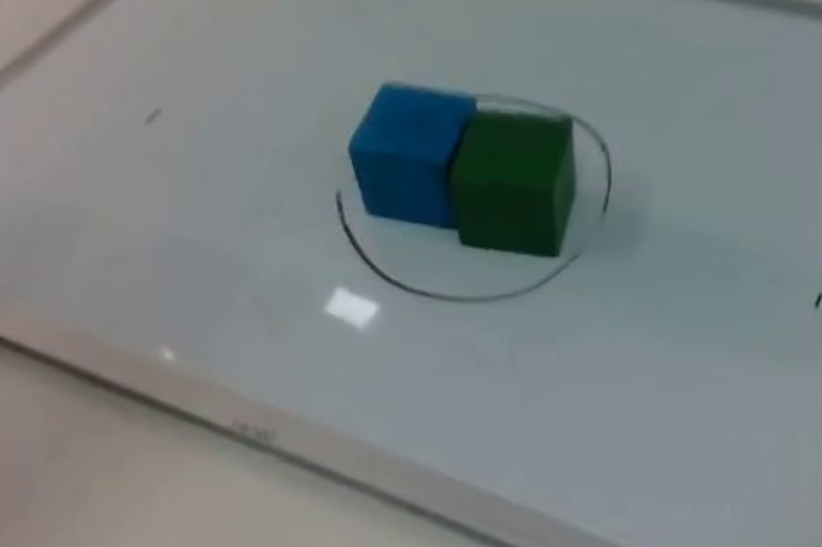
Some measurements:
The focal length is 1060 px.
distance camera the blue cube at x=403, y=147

492 millimetres.

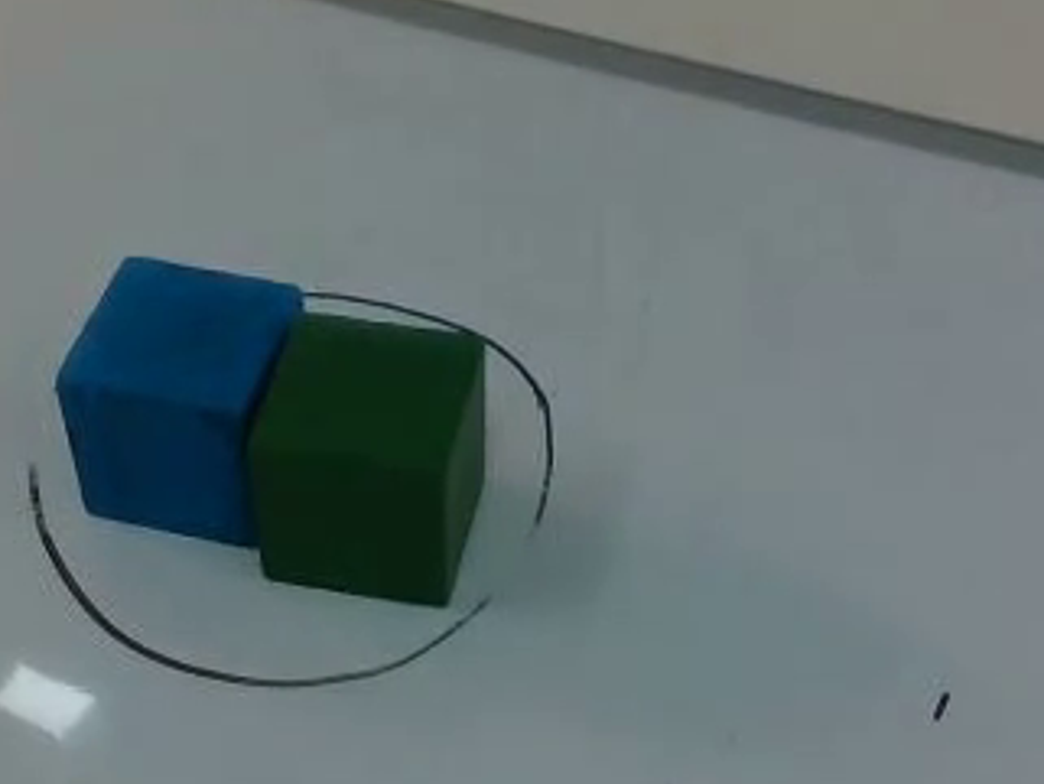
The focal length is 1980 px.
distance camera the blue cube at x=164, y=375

484 millimetres.

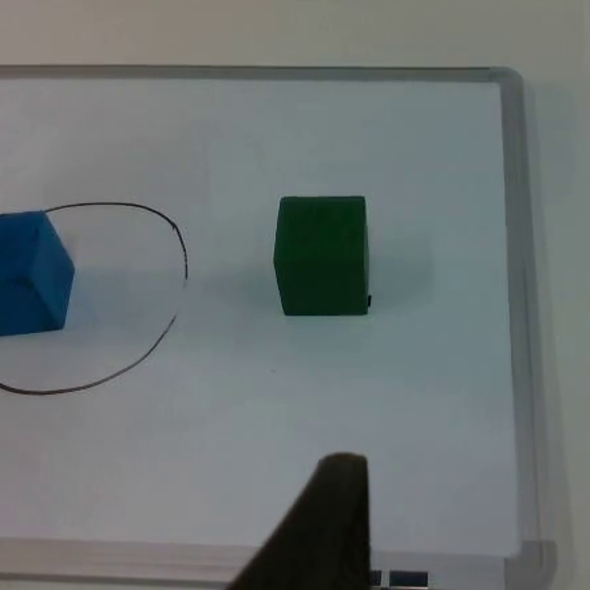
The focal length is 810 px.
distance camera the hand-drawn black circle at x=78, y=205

534 millimetres.

